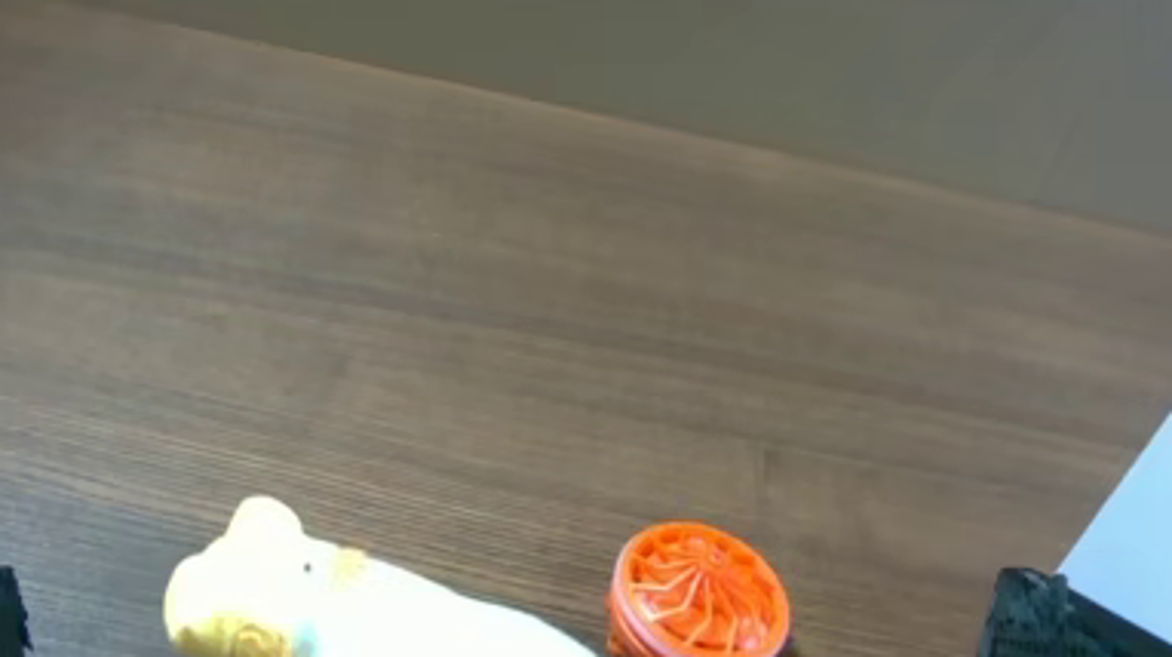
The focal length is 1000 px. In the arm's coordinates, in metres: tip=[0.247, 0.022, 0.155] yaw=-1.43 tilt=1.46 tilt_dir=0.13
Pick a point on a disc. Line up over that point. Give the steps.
Disc: pixel (691, 603)
Where the gripper would land: below the picture
Offset right in the picture ≈ 0.079 m
Offset up in the picture ≈ 0.127 m
Picture right, in the arm's axes = (cos(yaw), sin(yaw)) = (cos(-1.43), sin(-1.43)) = (0.140, -0.990)
Picture up, in the arm's axes = (-sin(yaw), cos(yaw)) = (0.990, 0.140)
Move = offset right × picture right + offset up × picture up = 0.079 × (0.140, -0.990) + 0.127 × (0.990, 0.140) = (0.137, -0.060) m
Target = tip + move = (0.247, 0.022) + (0.137, -0.060) = (0.384, -0.038) m
Distance to move = √(0.137² + (-0.060)²) = 0.150 m
Lined up already (within 0.02 m)? 0.150 ≥ 0.02, so no
